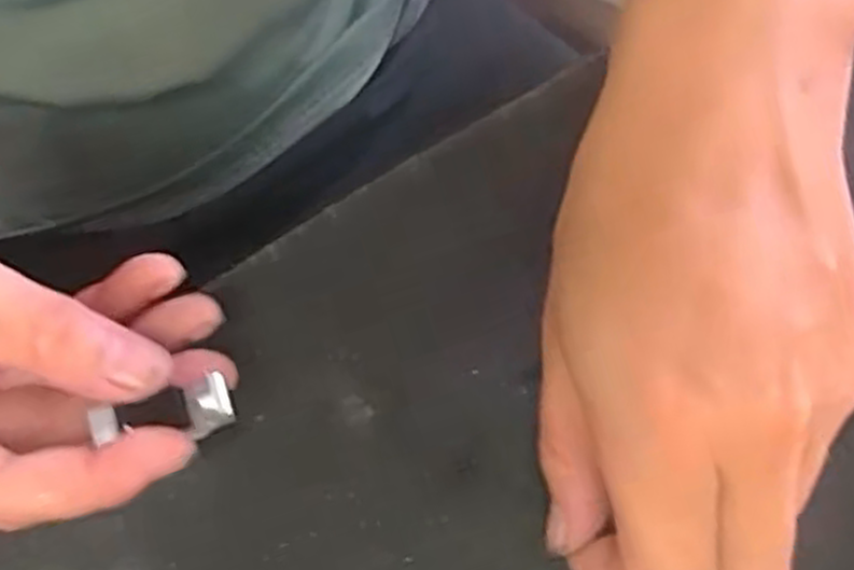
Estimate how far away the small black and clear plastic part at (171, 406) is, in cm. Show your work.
Opposite edges: (91, 442), (233, 396)
Real span ≈ 4.1 cm
Span in pixels = √((233 − 91)² + (442 − 396)²) = 149 px
Focal length ≈ 850 px
Distance = focal length × real span / span in pixels = 850 × 4.1 / 149 = 23.4 cm
